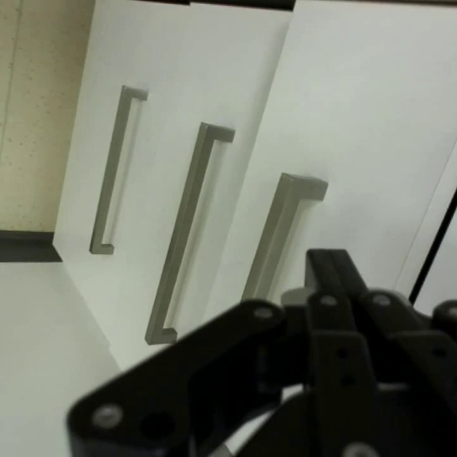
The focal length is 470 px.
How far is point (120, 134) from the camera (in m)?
0.662
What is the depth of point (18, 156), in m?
0.917
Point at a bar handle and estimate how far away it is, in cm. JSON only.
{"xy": [214, 134], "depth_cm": 44.3}
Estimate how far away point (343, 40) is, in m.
0.309
